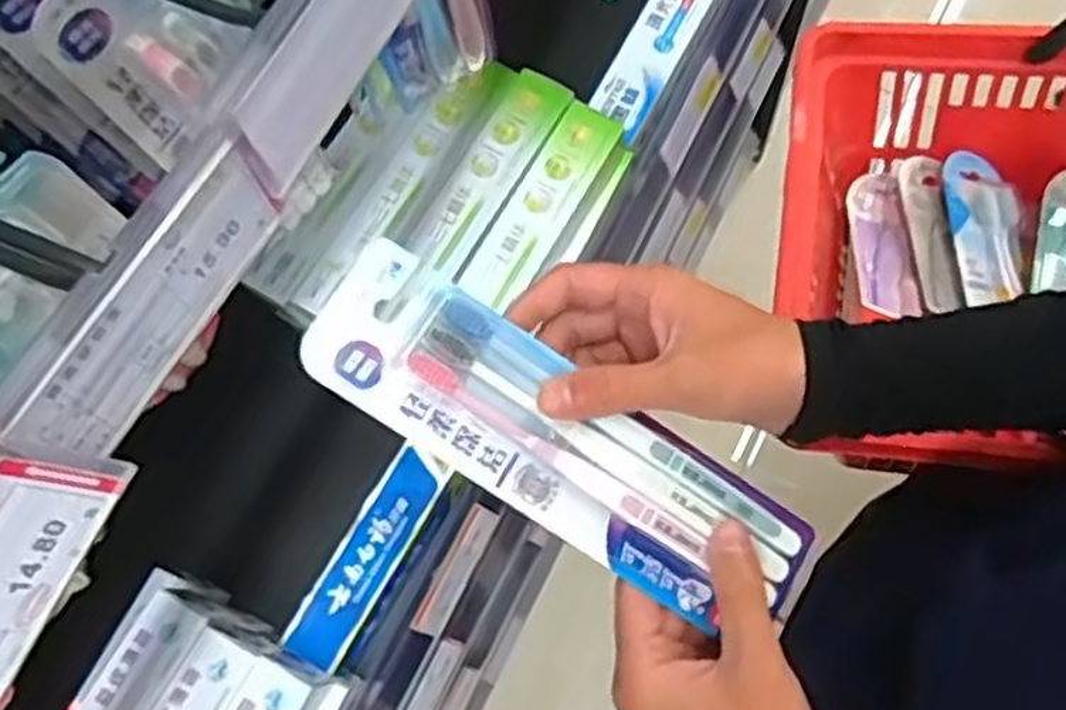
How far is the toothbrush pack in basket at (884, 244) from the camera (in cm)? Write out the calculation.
Edges: (861, 176), (894, 319)
Real size ≈ 10.7 cm
Size in the image = √((894 − 861)² + (319 − 176)²) = 147 px
Focal length ≈ 970 px
Distance from the camera = focal length × real size / size in the image = 970 × 10.7 / 147 = 70.6 cm
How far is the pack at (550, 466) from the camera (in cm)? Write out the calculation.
Edges: (332, 299), (787, 600)
Real size ≈ 22.8 cm
Size in the image = √((787 − 332)² + (600 − 299)²) = 546 px
Distance from the camera = focal length × real size / size in the image = 970 × 22.8 / 546 = 40.5 cm
